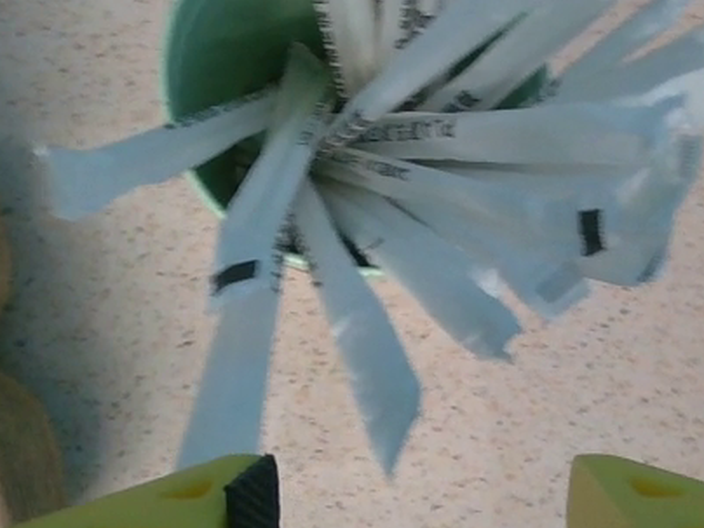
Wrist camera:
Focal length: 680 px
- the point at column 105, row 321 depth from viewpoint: 32.8 centimeters
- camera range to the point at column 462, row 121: 16.9 centimeters
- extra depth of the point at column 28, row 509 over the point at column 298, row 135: 5.5 centimeters
